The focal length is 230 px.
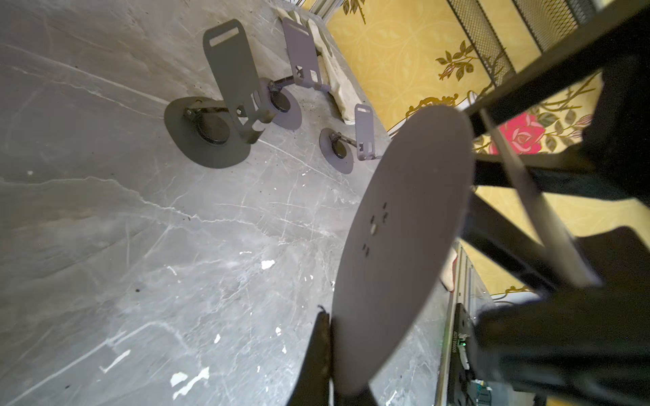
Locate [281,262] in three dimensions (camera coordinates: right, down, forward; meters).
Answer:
(-0.048, 0.066, 0.245)

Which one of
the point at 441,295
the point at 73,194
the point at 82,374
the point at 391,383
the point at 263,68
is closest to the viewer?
the point at 82,374

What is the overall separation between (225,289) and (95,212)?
106mm

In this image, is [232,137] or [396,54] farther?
[396,54]

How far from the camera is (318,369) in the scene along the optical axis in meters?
0.07

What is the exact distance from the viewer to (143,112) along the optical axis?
0.21 m

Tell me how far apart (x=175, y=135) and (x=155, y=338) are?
16.2 cm

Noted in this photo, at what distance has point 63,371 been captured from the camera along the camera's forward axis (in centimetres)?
12.6

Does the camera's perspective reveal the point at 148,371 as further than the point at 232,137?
No

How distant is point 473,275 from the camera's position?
2.092 ft

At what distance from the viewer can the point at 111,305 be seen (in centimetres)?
14.7

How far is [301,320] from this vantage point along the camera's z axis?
0.772 ft

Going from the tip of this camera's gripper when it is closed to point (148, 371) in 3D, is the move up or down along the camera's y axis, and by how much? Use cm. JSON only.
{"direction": "down", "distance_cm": 5.6}

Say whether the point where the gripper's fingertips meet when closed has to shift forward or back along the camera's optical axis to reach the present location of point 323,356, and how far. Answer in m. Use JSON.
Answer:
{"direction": "back", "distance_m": 0.026}

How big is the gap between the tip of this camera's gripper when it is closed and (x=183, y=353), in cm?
13.5

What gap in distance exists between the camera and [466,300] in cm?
53.3

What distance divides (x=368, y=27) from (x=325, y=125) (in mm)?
369

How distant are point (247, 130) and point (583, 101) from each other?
0.66 m

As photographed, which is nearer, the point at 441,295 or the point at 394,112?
the point at 441,295

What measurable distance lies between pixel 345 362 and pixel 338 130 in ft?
1.33

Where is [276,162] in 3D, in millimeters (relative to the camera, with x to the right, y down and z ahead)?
(-64, -42, 295)

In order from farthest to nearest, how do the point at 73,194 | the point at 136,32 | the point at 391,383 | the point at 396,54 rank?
the point at 396,54 → the point at 391,383 → the point at 136,32 → the point at 73,194

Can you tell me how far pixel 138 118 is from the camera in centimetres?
20.2

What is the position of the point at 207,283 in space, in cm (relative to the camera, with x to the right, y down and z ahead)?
(-9.9, 6.8, 19.0)

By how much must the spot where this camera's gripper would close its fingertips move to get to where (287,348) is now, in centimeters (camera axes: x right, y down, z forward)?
(-3.6, 8.4, 11.9)

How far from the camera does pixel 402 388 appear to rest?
295 mm

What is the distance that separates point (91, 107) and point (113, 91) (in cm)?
2.4
